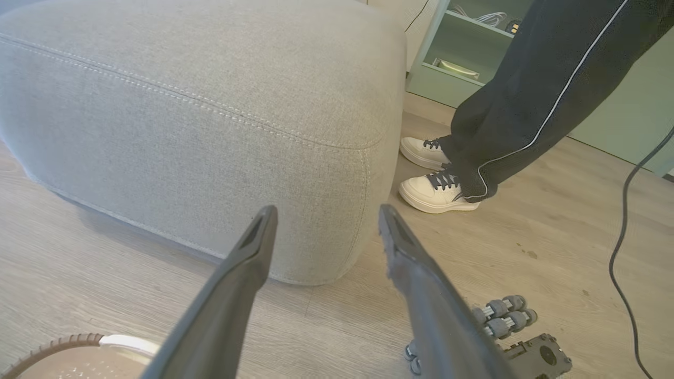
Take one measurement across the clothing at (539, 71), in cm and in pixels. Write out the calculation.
Real size ≈ 22.2 cm
Edge pixels: (510, 45), (587, 116)
Size in pixels = √((587 - 510)² + (116 - 45)²) = 105 px
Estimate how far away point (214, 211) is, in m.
0.32
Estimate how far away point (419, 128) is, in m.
1.21
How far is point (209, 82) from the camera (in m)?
0.27
